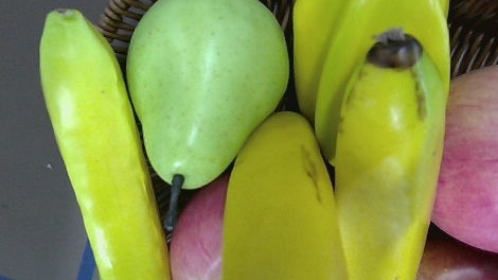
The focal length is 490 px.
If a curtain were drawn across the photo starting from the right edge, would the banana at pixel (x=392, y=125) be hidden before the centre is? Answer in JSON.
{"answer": "yes"}
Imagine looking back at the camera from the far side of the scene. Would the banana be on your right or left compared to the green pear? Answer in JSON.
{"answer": "left"}
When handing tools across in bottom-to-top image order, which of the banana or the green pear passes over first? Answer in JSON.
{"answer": "the banana"}
